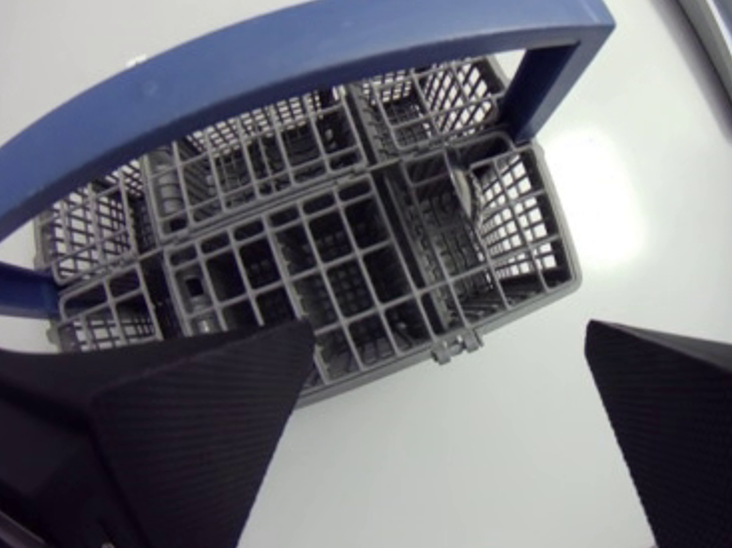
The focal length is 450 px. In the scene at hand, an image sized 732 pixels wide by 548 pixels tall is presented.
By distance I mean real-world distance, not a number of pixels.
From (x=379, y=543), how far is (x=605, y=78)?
1.276 ft

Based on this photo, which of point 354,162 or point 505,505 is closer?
point 354,162

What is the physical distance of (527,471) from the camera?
0.279 metres

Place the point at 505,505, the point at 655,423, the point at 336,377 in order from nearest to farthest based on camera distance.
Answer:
the point at 655,423 → the point at 336,377 → the point at 505,505

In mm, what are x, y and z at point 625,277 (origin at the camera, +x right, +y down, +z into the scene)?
(184, 7, 287)

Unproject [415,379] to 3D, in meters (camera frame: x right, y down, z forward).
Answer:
(0.030, 0.068, 0.283)

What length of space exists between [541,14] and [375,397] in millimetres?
246

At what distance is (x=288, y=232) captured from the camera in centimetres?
18.3

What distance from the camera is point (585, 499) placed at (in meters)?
0.277

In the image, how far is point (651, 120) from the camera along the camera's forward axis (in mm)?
295

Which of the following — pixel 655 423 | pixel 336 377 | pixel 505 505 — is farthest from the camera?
pixel 505 505

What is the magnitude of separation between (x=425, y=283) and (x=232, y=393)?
0.108m

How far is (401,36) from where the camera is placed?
73mm

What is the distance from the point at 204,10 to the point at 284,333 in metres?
0.320

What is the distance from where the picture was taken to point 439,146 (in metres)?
0.168

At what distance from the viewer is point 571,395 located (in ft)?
0.925

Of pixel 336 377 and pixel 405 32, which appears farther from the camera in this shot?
pixel 336 377

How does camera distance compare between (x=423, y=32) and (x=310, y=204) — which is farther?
(x=310, y=204)

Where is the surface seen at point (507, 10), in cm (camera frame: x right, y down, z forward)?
(2.7, -5.3, 7.6)

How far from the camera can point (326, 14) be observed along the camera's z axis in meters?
0.072

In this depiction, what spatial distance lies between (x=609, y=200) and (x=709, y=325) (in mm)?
138

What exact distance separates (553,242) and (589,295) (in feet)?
0.459

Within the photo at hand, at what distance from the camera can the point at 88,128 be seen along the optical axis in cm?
6.9
